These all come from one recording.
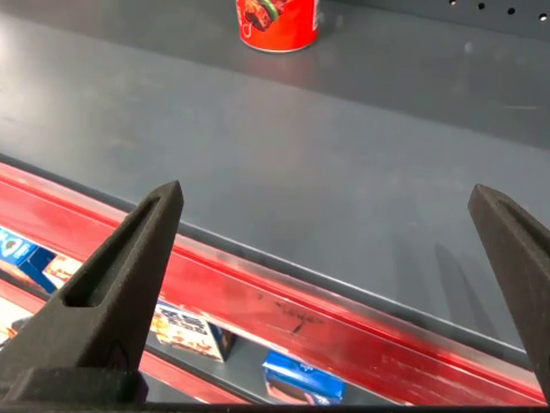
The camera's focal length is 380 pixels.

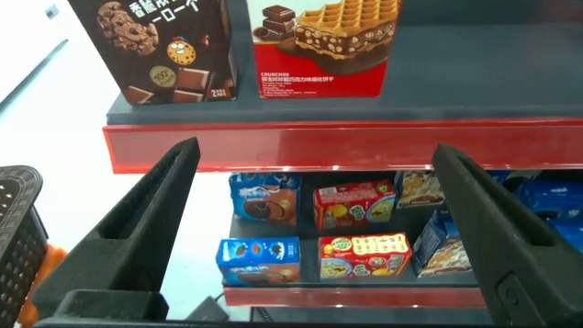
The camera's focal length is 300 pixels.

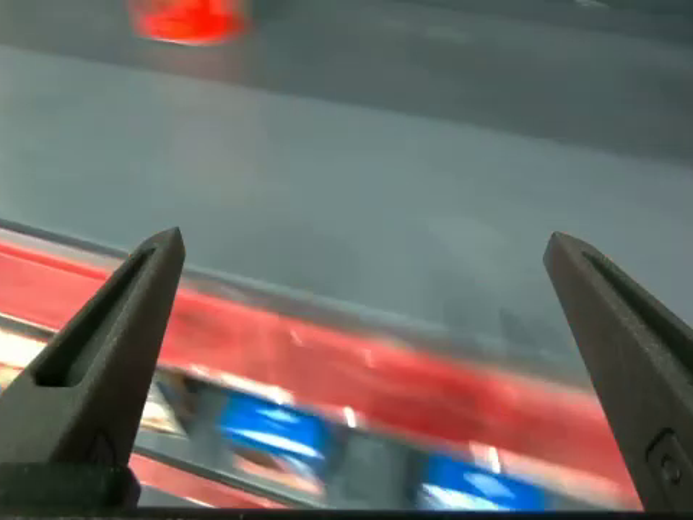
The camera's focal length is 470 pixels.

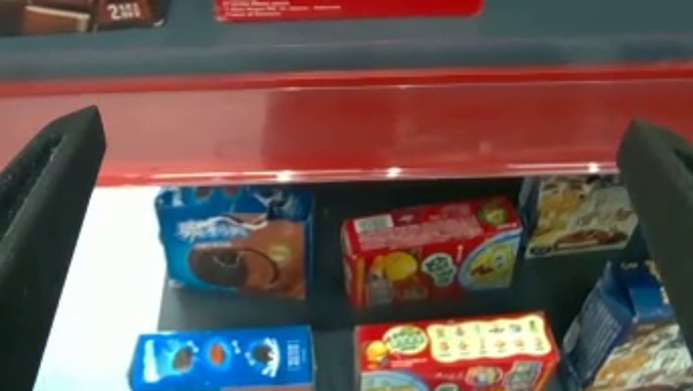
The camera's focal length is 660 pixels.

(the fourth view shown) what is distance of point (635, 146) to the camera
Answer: 12.4 cm
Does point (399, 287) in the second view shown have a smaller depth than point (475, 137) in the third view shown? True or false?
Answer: false
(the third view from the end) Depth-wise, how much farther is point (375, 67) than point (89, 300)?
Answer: 16.7 cm
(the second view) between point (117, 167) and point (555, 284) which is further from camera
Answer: point (117, 167)
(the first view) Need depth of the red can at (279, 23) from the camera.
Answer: 33.1 cm
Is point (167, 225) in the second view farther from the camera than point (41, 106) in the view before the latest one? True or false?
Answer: false
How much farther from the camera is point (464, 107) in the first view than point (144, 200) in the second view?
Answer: 19.6 cm
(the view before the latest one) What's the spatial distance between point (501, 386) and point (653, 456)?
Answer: 12.2 cm
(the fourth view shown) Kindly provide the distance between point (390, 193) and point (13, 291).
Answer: 49.8 cm
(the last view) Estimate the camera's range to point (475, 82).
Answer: 24.0 cm
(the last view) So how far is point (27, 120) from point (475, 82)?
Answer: 16.6 cm
